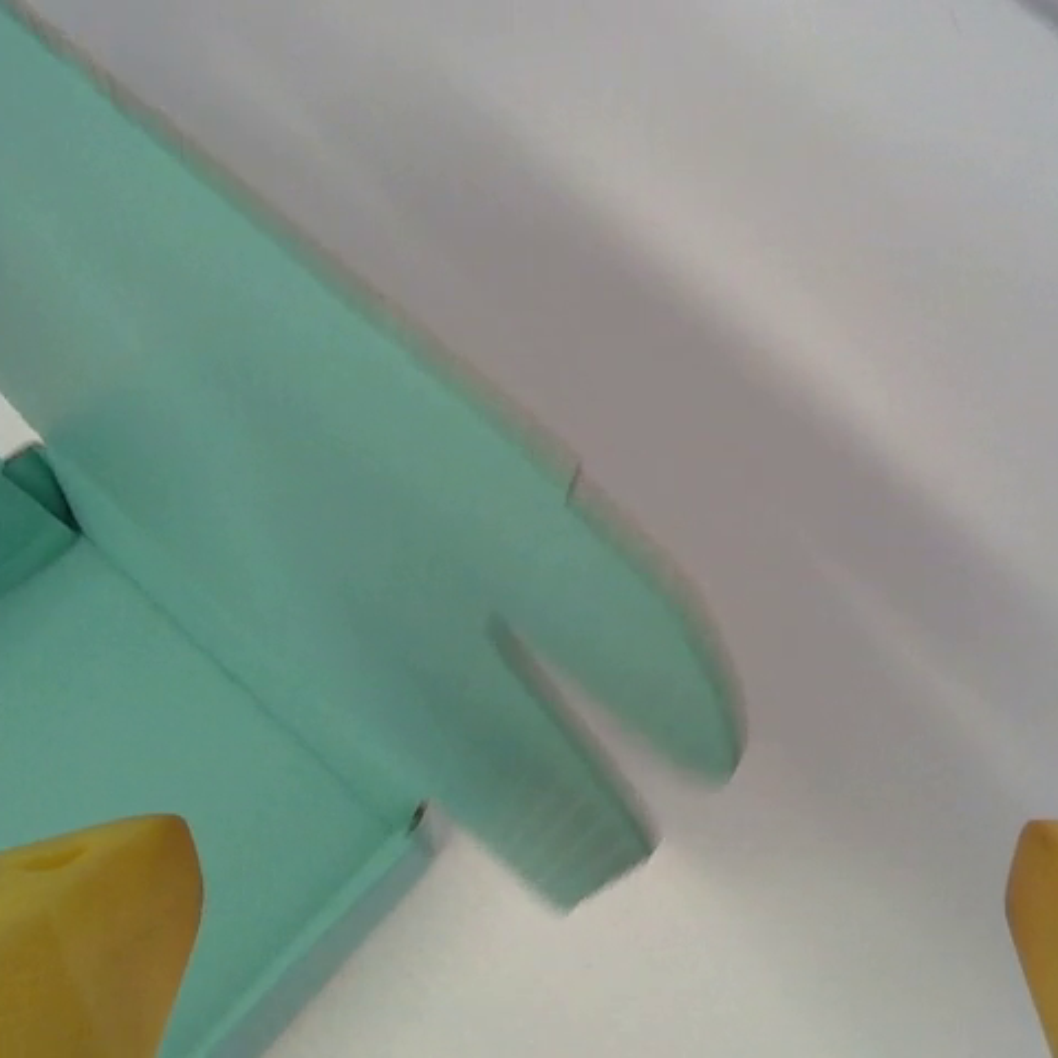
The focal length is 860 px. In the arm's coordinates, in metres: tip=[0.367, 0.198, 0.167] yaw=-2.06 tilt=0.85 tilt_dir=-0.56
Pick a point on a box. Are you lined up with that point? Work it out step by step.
Box: pixel (98, 726)
Going straight down, the gripper lands at: (572, 871)
Gap right in the picture ≈ -0.132 m
Gap up in the picture ≈ 0.037 m
Picture right, in the arm's axes = (cos(yaw), sin(yaw)) = (cos(-2.06), sin(-2.06)) = (-0.470, -0.883)
Picture up, in the arm's axes = (-sin(yaw), cos(yaw)) = (0.883, -0.470)
Move = gap right × picture right + gap up × picture up = -0.132 × (-0.470, -0.883) + 0.037 × (0.883, -0.470) = (0.095, 0.099) m
Target = tip + move = (0.367, 0.198) + (0.095, 0.099) = (0.462, 0.297) m
Distance to move = √(0.095² + 0.099²) = 0.137 m
Lined up (within 0.02 m)? 0.137 ≥ 0.02, so no
